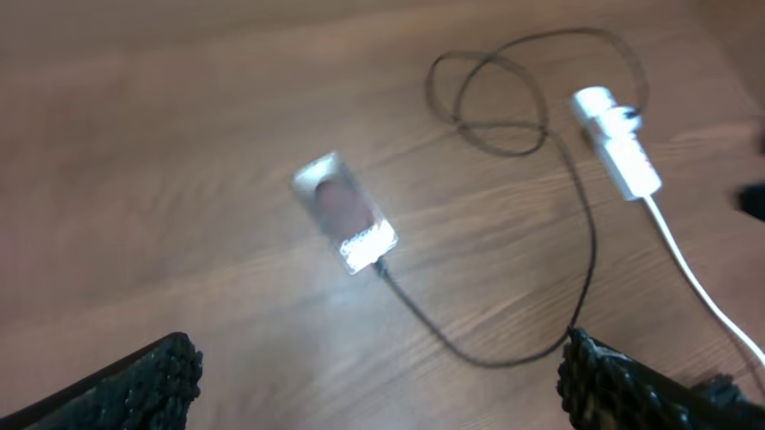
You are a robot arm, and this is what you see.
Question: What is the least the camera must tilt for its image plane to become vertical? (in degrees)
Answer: 69

